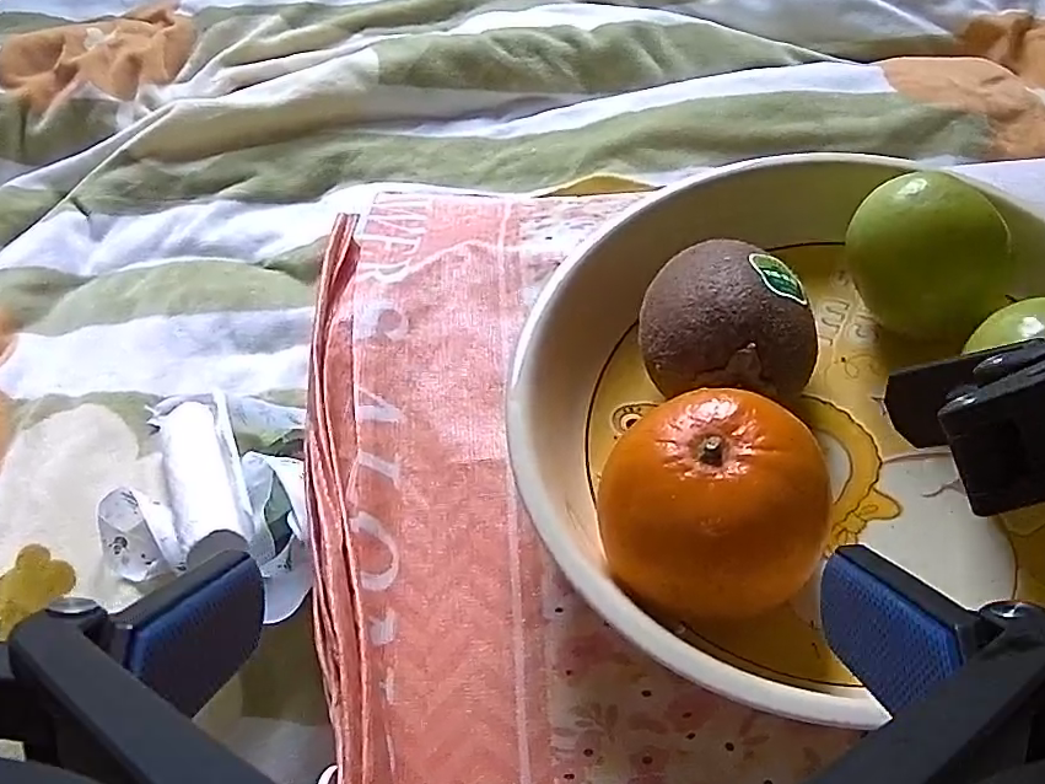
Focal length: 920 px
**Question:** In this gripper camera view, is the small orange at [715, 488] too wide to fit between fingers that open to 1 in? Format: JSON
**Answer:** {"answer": true}

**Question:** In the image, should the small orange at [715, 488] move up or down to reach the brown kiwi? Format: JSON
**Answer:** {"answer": "up"}

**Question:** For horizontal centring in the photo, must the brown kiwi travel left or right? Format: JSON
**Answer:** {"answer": "left"}

